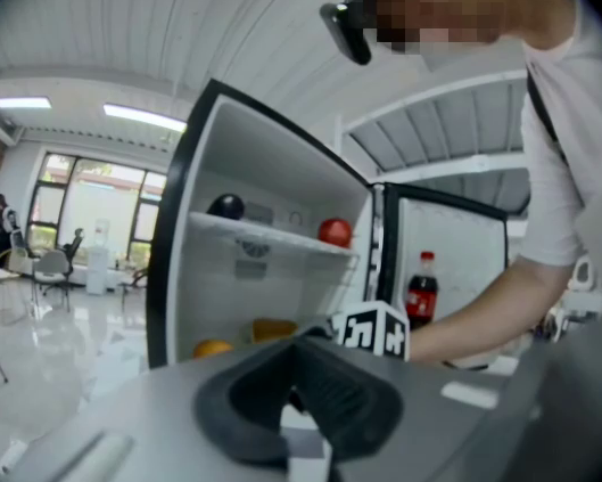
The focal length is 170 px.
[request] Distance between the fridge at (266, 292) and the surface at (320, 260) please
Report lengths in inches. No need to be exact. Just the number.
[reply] 7
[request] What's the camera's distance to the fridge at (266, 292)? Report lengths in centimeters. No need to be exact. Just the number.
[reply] 44
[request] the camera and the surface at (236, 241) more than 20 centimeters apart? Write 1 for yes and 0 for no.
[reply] 1
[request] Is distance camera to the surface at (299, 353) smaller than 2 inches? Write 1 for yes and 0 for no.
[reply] 0
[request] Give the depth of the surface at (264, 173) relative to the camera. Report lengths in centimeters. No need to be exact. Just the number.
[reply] 36
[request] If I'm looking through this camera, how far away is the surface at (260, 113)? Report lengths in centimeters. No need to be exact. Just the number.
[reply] 21
